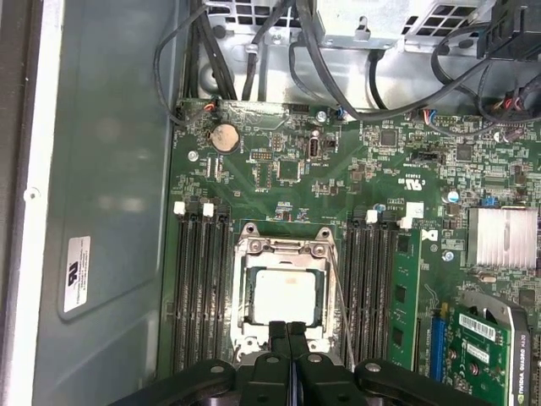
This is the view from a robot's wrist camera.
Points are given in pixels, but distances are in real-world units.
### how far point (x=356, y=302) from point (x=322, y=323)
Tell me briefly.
Around 3.0 centimeters, point to point.

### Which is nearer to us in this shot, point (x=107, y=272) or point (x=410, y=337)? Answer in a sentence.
I'd say point (x=107, y=272).

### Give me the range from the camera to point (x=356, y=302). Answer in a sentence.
It's about 24.7 centimeters away.

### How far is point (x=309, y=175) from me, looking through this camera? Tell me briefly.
Around 25.1 centimeters.

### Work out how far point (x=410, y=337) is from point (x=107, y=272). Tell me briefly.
Close to 18.7 centimeters.

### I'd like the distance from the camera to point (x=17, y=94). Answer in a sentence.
It's roughly 10.2 centimeters from the lens.

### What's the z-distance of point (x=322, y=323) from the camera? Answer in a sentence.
Its depth is about 24.2 centimeters.

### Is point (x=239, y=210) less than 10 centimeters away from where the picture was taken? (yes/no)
no

